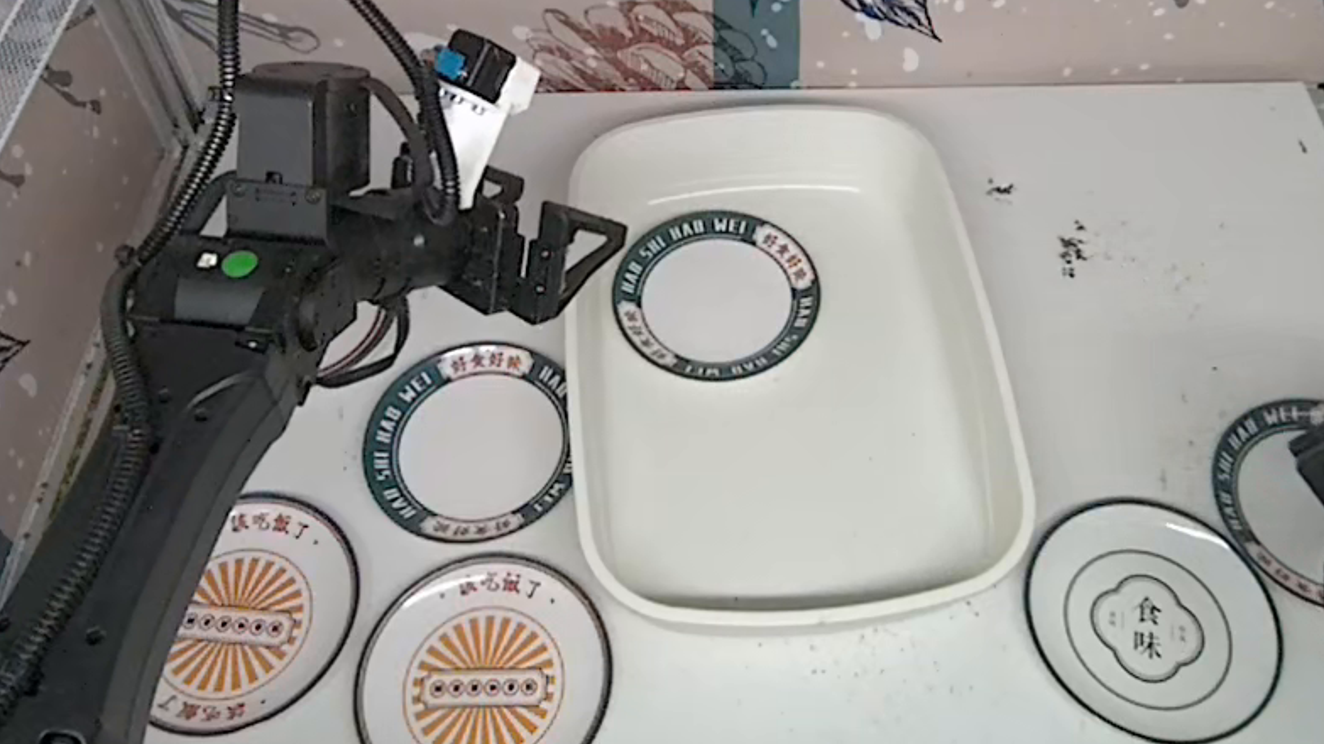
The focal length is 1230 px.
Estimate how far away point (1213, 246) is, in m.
1.125
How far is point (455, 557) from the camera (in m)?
0.921
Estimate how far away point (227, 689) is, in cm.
86.8
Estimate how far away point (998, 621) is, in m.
0.894
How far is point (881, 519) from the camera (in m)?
0.929
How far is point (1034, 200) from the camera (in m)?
1.156
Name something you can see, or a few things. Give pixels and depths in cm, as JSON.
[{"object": "white plate black emblem", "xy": [1155, 619], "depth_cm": 88.6}, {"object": "green rim plate", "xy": [469, 443], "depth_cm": 100.9}]
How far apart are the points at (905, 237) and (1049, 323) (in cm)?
14.5
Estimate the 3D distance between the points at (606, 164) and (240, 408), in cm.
58.8
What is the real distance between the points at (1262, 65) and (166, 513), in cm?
111.2
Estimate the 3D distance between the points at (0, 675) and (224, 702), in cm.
48.1
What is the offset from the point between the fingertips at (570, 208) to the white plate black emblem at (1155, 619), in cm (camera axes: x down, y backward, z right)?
29.6, -11.2, 40.9
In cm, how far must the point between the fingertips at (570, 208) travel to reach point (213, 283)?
26.6
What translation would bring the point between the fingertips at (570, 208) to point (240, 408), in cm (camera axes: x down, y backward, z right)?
8.3, 25.9, -11.0
